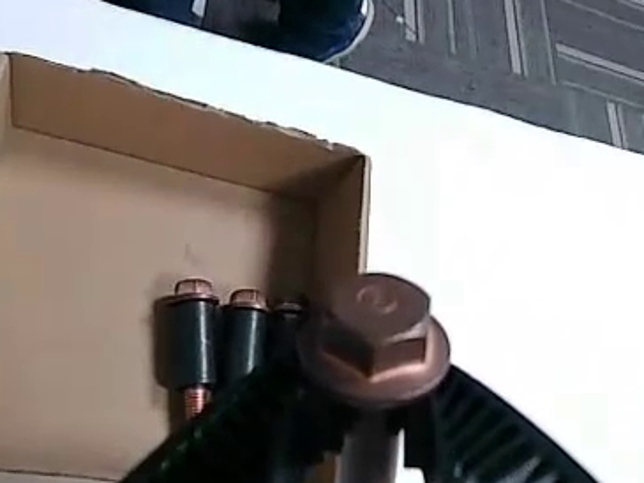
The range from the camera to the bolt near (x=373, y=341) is 11 centimeters.
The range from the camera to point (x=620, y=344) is 45 centimeters.
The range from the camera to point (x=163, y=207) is 38 centimeters.
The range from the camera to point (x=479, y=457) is 10 centimeters.
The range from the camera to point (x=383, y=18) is 159 centimeters.
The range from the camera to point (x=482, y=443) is 10 centimeters.
